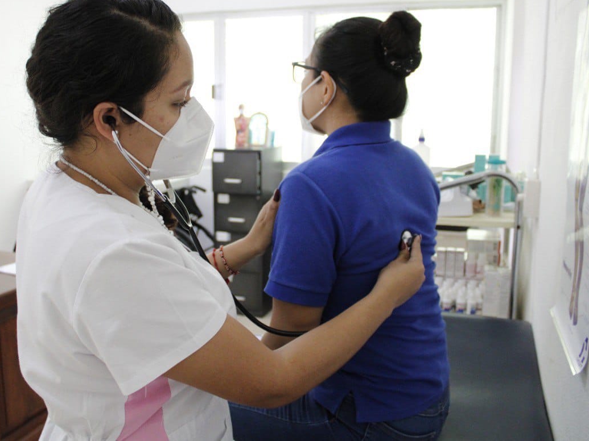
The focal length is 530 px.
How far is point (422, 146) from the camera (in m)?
3.357
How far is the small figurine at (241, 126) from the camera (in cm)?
414.5
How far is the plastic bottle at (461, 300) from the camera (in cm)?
227.3
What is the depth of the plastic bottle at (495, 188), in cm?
229.7
